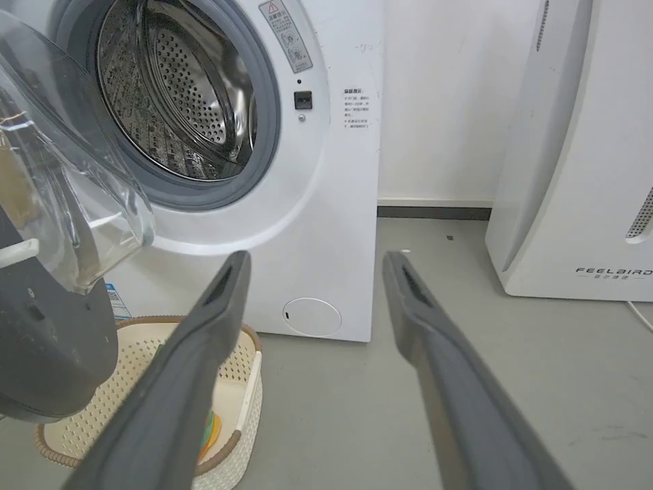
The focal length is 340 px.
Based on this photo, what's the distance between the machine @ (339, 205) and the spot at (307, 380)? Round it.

35 cm

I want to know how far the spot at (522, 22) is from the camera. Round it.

73 cm

